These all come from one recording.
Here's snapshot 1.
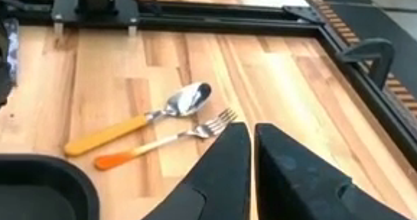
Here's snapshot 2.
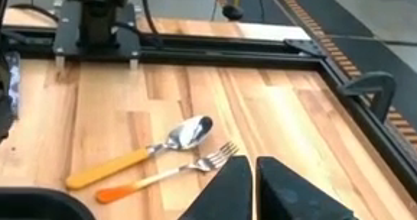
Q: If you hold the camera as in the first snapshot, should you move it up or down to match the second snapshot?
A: Up.
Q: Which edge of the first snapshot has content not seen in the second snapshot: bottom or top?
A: Bottom.
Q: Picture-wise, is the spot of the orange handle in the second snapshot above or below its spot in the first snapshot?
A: Below.
